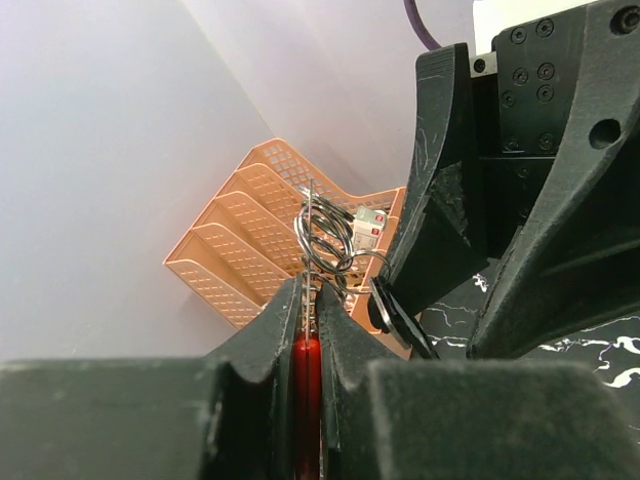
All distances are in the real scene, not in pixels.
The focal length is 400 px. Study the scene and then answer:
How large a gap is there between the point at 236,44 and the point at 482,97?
762 mm

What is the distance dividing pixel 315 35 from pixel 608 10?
2.303 feet

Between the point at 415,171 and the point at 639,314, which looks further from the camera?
the point at 639,314

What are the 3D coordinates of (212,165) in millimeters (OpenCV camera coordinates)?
(-219, -152, 820)

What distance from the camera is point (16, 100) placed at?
576 mm

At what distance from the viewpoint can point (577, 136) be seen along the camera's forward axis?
12.2 centimetres

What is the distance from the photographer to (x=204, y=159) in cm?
80.8

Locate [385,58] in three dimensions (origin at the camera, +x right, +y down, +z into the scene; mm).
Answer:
(116, -324, 721)

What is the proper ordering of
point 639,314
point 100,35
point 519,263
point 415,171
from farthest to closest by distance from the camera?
point 100,35 > point 639,314 > point 415,171 > point 519,263

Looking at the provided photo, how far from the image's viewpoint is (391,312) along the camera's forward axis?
0.497 ft

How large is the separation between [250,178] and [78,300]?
369 mm

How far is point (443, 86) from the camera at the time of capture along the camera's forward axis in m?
0.17

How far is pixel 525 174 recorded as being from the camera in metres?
0.17

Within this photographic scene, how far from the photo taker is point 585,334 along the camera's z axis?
0.49 m

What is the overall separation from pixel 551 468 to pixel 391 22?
29.69 inches

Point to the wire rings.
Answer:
[321,237]

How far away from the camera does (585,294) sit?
0.14 metres

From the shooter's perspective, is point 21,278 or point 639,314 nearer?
point 639,314
